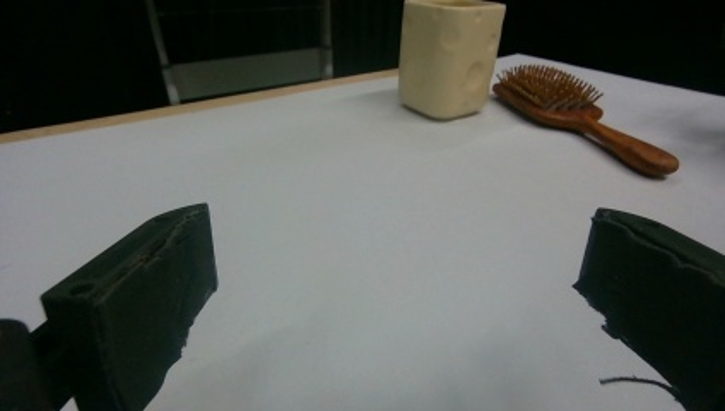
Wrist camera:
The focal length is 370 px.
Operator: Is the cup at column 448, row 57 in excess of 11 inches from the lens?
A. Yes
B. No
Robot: A. Yes
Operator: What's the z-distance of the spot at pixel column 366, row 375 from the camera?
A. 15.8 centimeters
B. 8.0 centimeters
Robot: A. 15.8 centimeters
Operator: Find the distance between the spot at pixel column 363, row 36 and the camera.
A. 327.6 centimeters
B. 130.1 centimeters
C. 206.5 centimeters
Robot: C. 206.5 centimeters
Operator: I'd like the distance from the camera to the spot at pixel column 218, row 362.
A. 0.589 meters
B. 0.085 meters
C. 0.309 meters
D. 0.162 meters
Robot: D. 0.162 meters
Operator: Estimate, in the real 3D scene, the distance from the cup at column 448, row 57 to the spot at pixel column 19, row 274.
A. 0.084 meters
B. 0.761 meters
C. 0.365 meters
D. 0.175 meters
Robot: C. 0.365 meters
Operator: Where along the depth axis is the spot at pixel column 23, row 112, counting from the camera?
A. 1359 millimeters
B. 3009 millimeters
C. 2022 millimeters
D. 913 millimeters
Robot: A. 1359 millimeters
